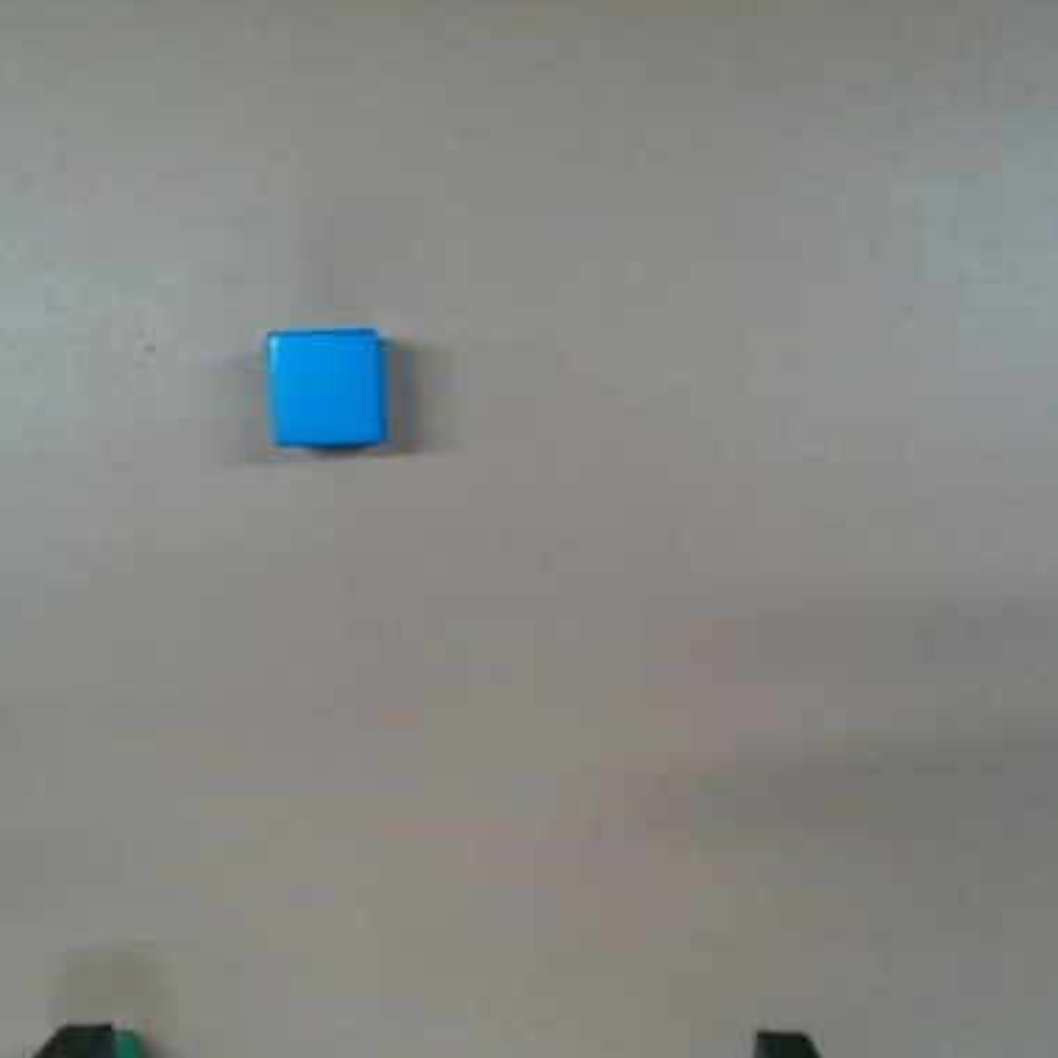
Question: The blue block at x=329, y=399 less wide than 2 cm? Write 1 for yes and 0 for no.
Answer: 0

